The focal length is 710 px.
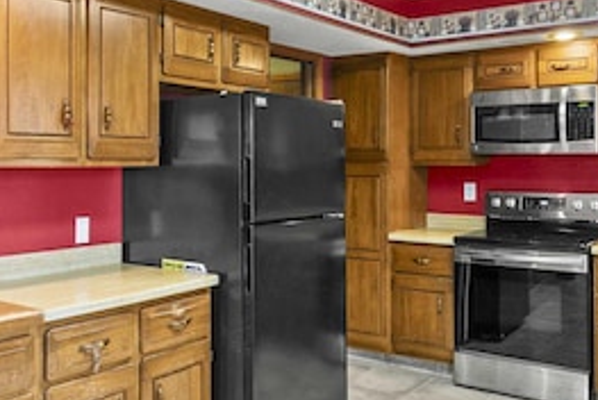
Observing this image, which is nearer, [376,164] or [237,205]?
[237,205]

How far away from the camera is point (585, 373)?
13.6 feet

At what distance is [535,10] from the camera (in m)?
4.32

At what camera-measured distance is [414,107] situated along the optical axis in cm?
513

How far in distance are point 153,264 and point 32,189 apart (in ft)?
2.16

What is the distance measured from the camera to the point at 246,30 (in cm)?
369

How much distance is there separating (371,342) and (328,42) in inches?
83.2

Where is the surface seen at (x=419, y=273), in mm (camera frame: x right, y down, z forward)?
(804, 505, 4855)

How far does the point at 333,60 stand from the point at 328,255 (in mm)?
2054

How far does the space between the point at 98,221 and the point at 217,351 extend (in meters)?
0.85

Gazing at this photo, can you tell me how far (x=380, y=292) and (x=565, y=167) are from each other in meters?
1.49

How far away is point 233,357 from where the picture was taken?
3.09 metres

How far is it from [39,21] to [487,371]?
3.30 meters

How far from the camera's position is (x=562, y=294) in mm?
4219

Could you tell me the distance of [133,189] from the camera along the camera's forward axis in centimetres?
340

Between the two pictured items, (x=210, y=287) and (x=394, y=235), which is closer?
(x=210, y=287)

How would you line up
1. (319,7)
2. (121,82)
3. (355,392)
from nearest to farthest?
(121,82), (319,7), (355,392)

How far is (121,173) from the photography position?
343 cm

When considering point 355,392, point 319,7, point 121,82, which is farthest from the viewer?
point 355,392

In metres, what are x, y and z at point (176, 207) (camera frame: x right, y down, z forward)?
(-0.58, 0.04, 3.24)

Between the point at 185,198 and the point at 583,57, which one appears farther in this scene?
the point at 583,57

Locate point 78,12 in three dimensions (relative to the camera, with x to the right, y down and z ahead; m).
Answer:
(-0.88, -0.75, 2.78)

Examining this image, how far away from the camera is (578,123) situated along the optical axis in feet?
14.5
